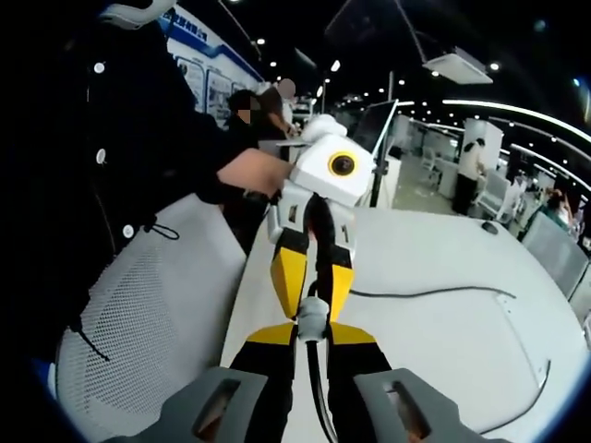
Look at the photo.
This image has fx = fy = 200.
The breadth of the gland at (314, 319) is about 1.8 centimeters.
